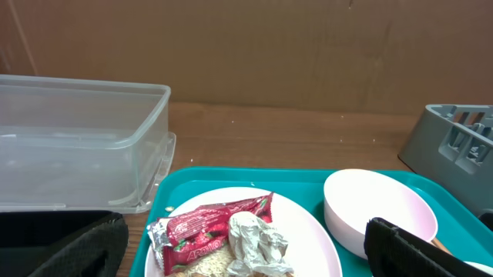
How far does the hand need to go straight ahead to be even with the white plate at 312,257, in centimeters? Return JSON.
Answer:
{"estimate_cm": 11.1}
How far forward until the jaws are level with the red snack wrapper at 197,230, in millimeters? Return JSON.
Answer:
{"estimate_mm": 102}
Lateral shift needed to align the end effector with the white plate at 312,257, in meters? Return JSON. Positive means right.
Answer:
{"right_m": 0.069}
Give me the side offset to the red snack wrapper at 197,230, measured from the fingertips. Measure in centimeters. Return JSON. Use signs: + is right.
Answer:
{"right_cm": -4.6}
